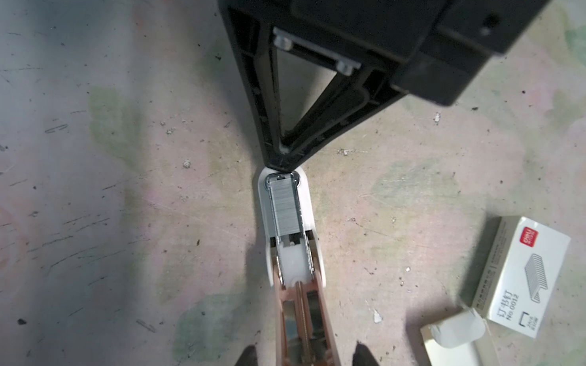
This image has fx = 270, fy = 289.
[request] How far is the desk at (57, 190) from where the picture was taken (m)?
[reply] About 0.154 meters from the camera.
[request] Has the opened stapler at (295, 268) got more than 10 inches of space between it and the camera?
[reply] no
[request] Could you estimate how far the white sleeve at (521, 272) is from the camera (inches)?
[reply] Somewhere near 5.2 inches.
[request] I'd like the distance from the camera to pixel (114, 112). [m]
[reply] Around 0.156 meters.
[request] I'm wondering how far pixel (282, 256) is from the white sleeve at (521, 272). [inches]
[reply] About 4.9 inches.
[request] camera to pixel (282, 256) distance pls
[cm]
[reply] Depth: 13.4 centimeters.
